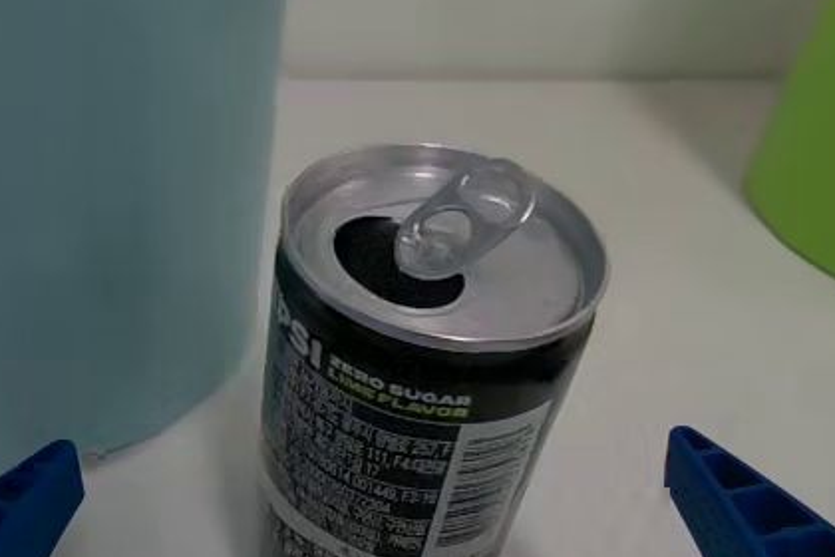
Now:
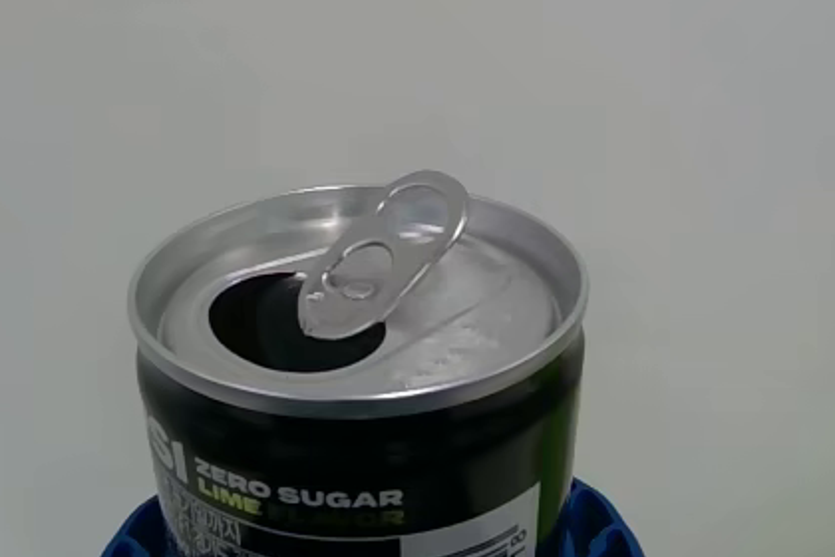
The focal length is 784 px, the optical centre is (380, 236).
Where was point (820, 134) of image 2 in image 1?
out of view
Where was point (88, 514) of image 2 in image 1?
out of view
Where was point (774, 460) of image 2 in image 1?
out of view
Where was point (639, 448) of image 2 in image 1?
out of view
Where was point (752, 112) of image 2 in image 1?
out of view
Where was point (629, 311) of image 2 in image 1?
out of view
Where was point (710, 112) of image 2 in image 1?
out of view
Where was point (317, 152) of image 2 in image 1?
out of view
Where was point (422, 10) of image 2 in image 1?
out of view
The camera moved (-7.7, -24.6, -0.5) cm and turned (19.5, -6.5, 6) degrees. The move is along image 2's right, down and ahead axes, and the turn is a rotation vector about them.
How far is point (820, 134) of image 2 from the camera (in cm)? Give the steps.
Match in image 1: out of view, so can't triangulate
Depth ≈ 33.1 cm
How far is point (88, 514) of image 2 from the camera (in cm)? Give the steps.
Match in image 1: out of view, so can't triangulate
Depth ≈ 31.1 cm
